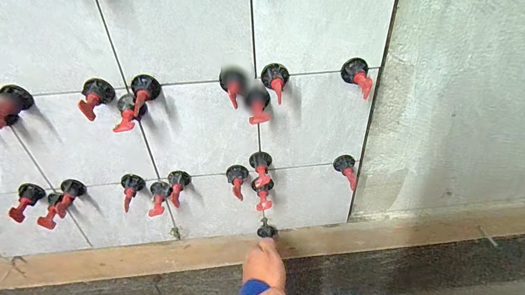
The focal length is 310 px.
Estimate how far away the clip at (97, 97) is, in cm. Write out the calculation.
Opposite edges: (107, 82), (80, 110)
Actual size ≈ 4.3 cm
Size in the image = √((107 − 80)² + (110 − 82)²) = 39 px
Distance = focal length × actual size ÷ size in the image = 310 × 4.3 ÷ 39 = 34.2 cm
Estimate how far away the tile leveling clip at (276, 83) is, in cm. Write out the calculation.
Opposite edges: (279, 63), (279, 104)
Actual size ≈ 4.6 cm
Size in the image = 104 − 63 = 41 px
Distance = focal length × actual size ÷ size in the image = 310 × 4.6 ÷ 41 = 34.8 cm
